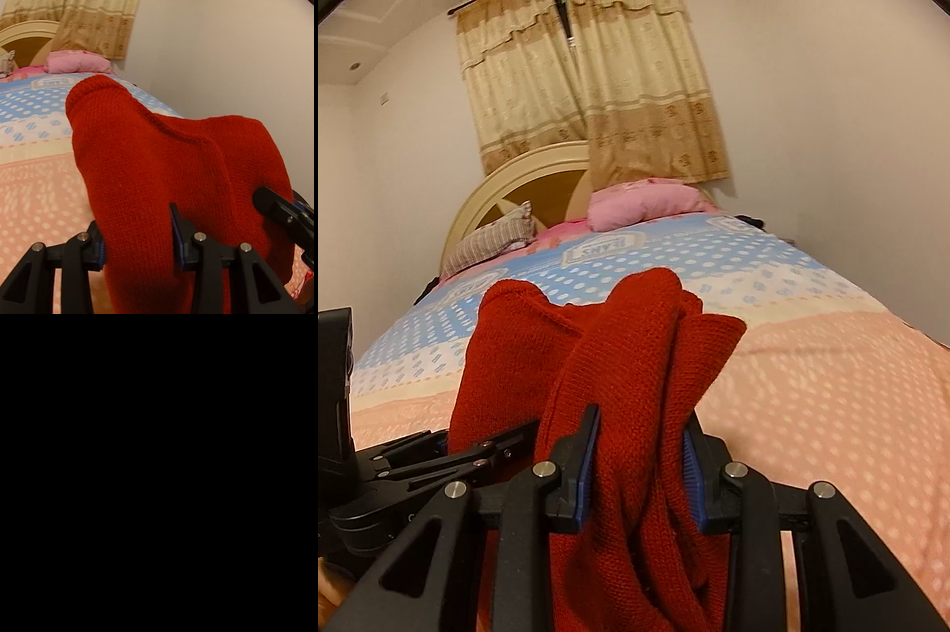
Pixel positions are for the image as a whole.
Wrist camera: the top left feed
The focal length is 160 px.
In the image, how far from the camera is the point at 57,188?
233 millimetres

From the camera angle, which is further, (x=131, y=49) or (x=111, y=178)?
(x=131, y=49)

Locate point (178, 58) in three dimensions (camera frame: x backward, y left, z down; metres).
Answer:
(-1.596, -0.288, -1.160)

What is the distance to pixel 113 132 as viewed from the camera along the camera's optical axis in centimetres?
9.6

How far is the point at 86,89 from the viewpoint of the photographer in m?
0.113

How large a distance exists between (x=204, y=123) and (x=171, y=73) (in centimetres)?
189.8

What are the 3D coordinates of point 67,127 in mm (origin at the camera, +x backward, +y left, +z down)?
(-389, 249, -88)

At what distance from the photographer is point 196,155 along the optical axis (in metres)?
0.117

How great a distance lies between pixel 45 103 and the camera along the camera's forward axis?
1.600 ft

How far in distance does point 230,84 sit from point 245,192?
1.447 m

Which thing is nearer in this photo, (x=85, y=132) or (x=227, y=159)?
(x=85, y=132)

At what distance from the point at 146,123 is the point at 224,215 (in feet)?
0.289

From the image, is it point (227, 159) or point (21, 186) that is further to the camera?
point (21, 186)

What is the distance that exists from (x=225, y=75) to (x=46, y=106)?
142.7 cm

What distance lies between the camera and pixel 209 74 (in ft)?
4.474

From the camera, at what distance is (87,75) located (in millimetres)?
976

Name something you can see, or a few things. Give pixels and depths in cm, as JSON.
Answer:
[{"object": "red knit garment", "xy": [158, 171], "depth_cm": 10.4}]

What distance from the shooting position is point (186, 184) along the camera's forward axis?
11.0 centimetres
